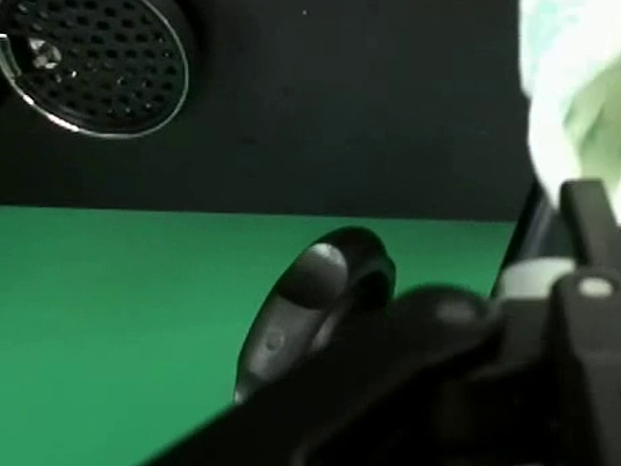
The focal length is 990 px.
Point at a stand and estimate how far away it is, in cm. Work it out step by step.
Position in the image: (307, 310)
Edges: (243, 347), (385, 249)
Apparent span = √((385 - 243)² + (347 - 249)²) = 173 px
Physical span ≈ 5.4 cm
Distance = focal length · physical span / apparent span = 990 · 5.4 / 173 = 30.9 cm
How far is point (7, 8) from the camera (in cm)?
43.9
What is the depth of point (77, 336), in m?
0.638
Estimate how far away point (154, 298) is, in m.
0.601
